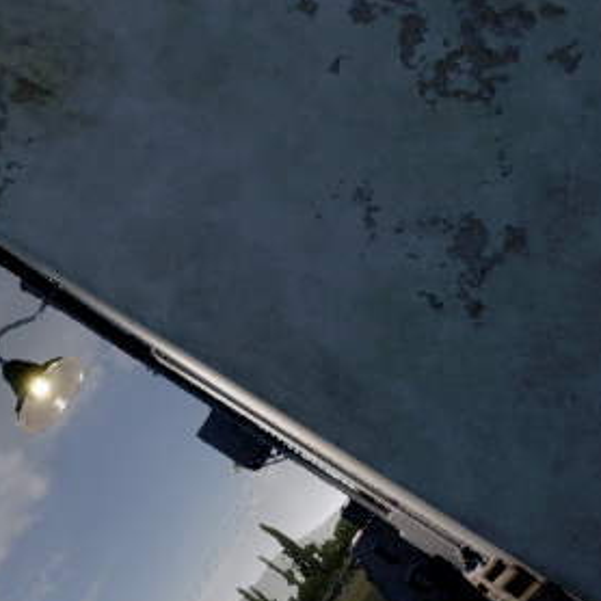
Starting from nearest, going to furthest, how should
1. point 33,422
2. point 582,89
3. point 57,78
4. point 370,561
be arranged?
point 582,89 → point 57,78 → point 33,422 → point 370,561

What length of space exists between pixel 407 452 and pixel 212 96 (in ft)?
4.29

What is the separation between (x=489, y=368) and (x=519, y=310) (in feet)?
0.64

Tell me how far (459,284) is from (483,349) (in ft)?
0.68

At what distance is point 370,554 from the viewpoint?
23.0 feet

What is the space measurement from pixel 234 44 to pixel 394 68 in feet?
1.73

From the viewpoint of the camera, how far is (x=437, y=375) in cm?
208

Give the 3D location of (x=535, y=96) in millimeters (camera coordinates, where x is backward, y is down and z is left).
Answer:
(-2293, -586, -697)

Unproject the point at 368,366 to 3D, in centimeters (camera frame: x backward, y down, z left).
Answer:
(-210, 21, -20)

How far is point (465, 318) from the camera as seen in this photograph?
2117 mm

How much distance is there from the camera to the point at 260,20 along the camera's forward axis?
8.04 ft

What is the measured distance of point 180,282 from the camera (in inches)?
87.6

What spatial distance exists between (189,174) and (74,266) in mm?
479

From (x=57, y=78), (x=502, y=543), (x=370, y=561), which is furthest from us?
(x=370, y=561)

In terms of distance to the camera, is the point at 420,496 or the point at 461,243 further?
the point at 461,243

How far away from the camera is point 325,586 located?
141 feet

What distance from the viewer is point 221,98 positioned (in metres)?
2.39

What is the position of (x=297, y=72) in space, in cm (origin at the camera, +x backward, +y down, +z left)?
(-239, -70, 2)

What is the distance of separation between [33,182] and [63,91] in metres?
0.33

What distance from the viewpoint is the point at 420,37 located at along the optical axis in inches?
93.7

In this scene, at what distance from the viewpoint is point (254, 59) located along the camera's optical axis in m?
2.42

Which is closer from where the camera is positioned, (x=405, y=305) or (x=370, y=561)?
(x=405, y=305)

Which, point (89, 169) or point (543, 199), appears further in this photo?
point (89, 169)
